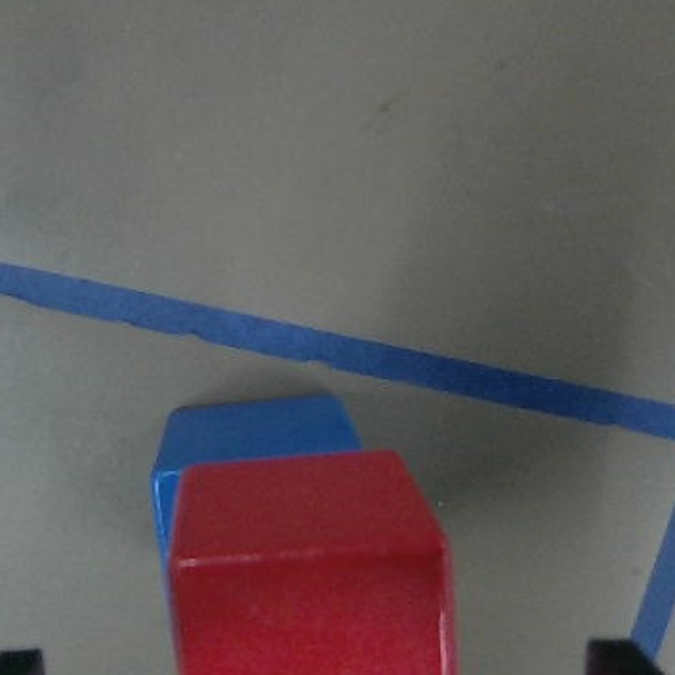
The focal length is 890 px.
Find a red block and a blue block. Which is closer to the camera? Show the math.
Red block: at (309, 565), depth ≈ 15.1 cm
Blue block: at (302, 426), depth ≈ 22.2 cm
Comparison: 15.1 < 22.2
Answer: red block
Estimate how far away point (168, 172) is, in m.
0.233
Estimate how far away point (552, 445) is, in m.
0.250
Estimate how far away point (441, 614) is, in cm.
15.2
